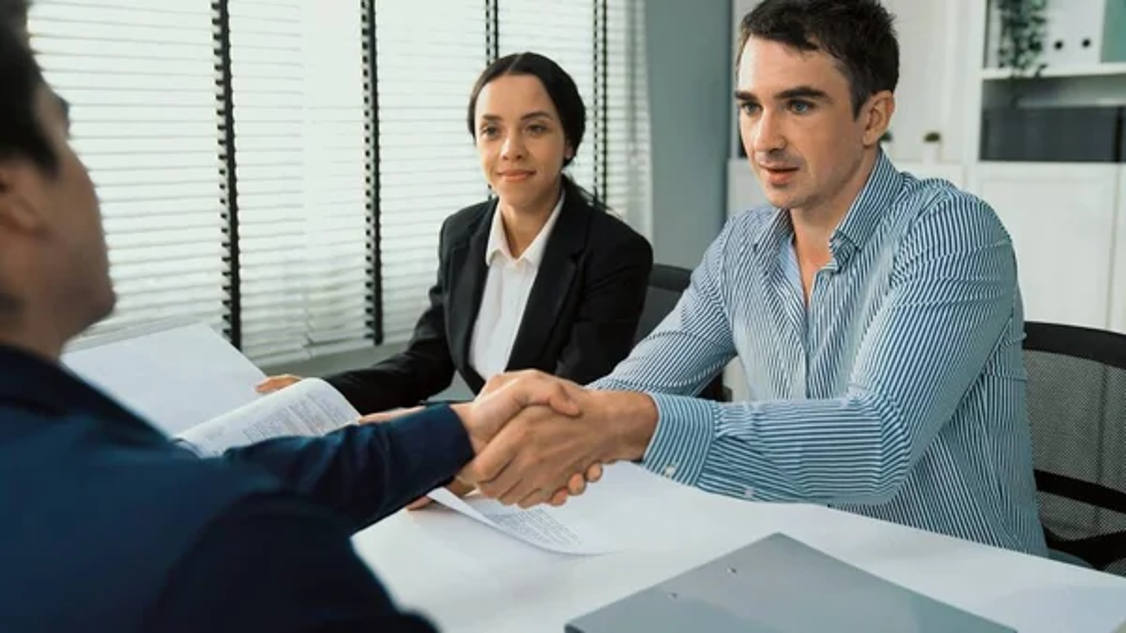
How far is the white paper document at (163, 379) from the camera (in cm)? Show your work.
Endpoints: (62, 358), (264, 377)
Real size: about 27.4 cm
Size in pixels = sqrt((264 - 62)^2 + (377 - 358)^2) = 203 px
Focal length: about 1000 px
Distance from the camera = focal length * real size / size in pixels = 1000 * 27.4 / 203 = 135.0 cm
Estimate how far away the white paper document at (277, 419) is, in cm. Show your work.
Endpoints: (191, 450), (344, 395)
Real size: about 19.2 cm
Size in pixels = sqrt((344 - 191)^2 + (450 - 395)^2) = 163 px
Distance from the camera = focal length * real size / size in pixels = 1000 * 19.2 / 163 = 117.8 cm
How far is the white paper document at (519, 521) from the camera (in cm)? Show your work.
Endpoints: (430, 497), (605, 533)
Real size: about 21.0 cm
Size in pixels = sqrt((605 - 430)^2 + (533 - 497)^2) = 179 px
Distance from the camera = focal length * real size / size in pixels = 1000 * 21.0 / 179 = 117.3 cm
